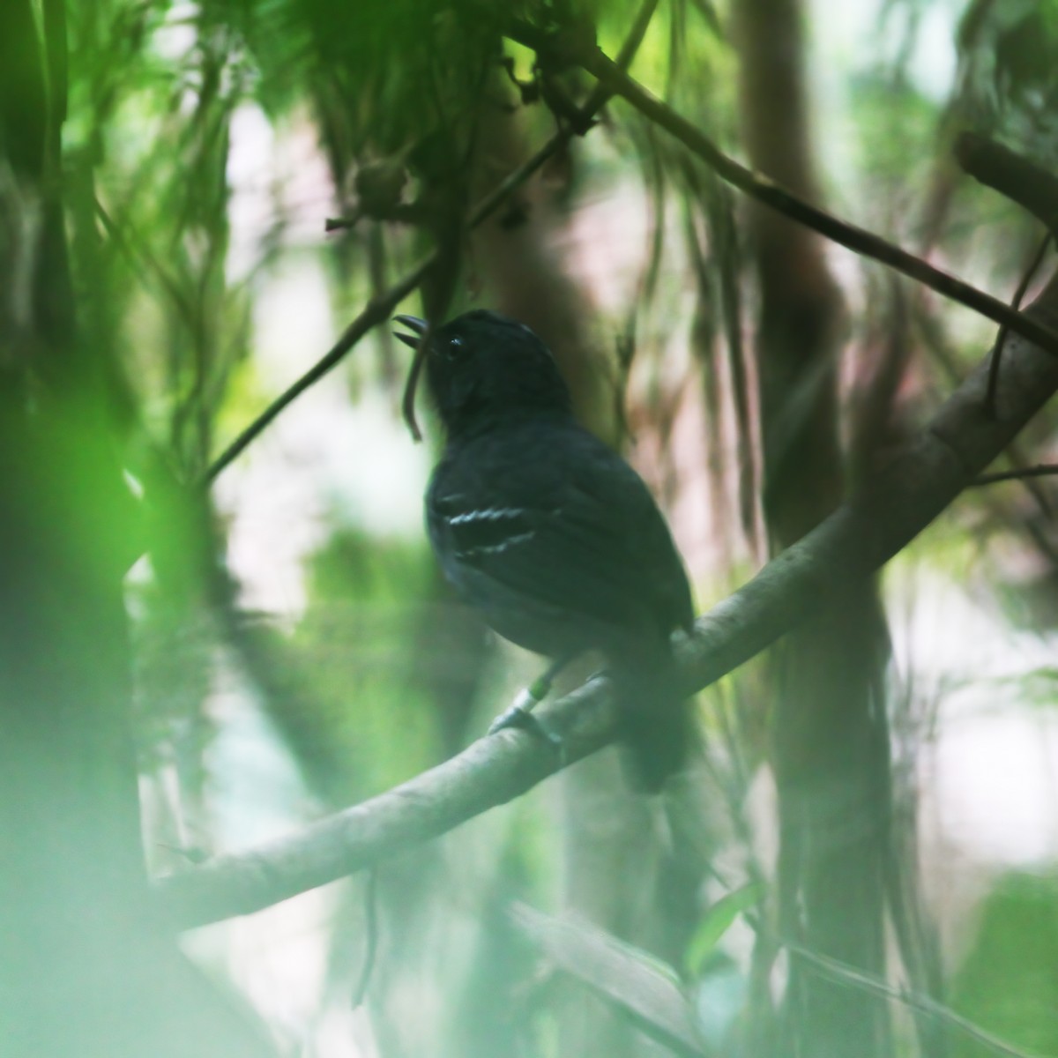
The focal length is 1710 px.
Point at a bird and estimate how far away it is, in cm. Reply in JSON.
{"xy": [555, 529], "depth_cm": 42.5}
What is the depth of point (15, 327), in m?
0.32
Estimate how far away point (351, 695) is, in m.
0.43
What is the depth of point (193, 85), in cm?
38.4
